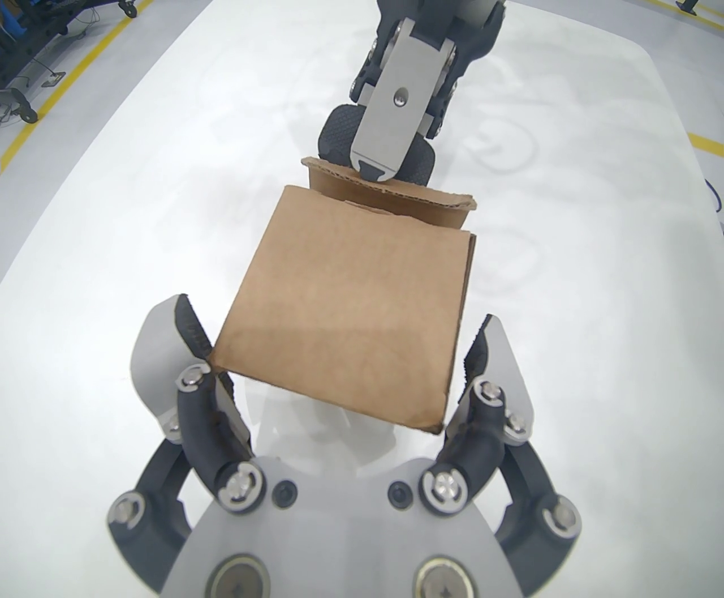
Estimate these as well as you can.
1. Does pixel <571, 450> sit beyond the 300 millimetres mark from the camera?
no
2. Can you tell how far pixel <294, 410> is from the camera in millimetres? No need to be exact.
about 160 millimetres
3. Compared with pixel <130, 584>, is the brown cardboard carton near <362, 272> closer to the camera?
yes
